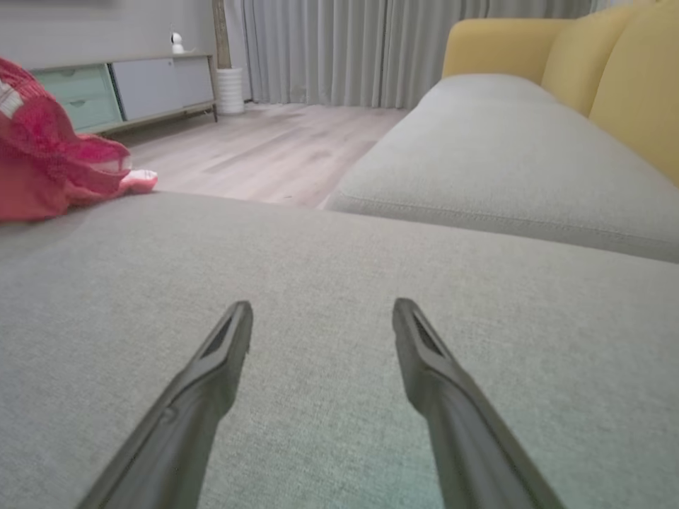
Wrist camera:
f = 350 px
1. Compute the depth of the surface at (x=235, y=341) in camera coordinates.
90 mm
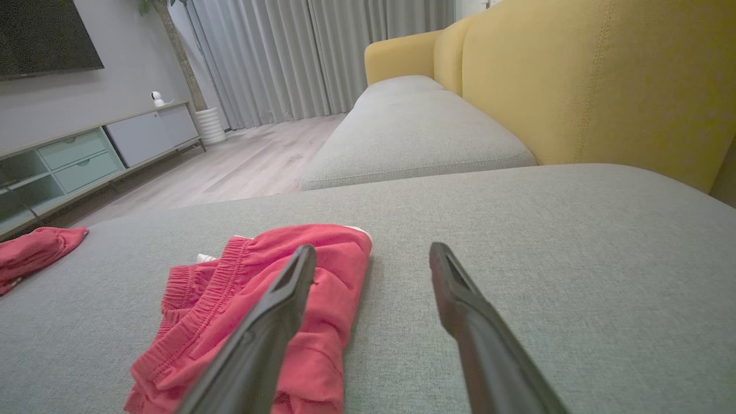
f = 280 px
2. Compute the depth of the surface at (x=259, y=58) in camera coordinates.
3466 mm
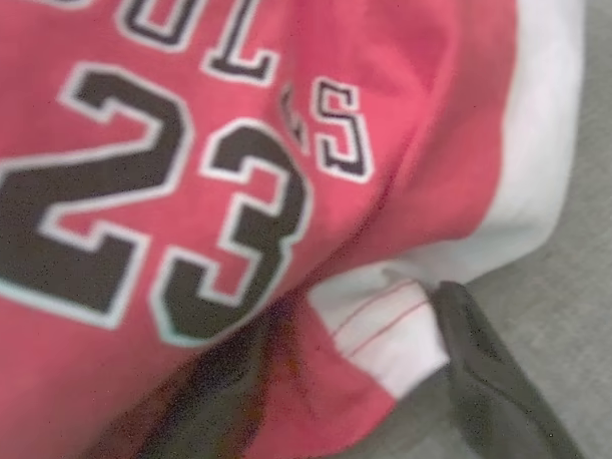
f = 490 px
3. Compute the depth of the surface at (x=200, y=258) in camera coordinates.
68 mm
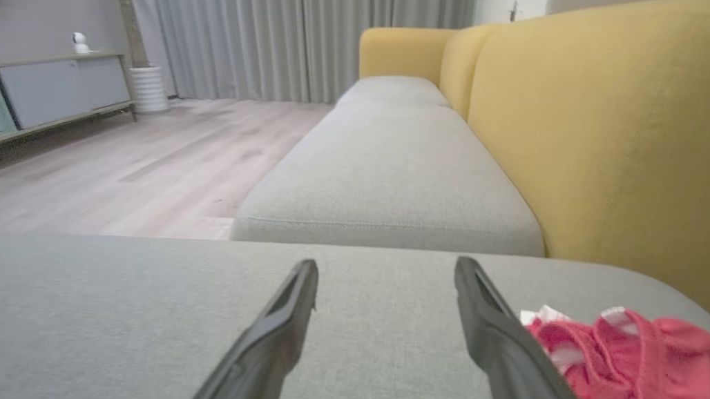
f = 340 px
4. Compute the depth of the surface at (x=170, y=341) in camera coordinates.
271 mm
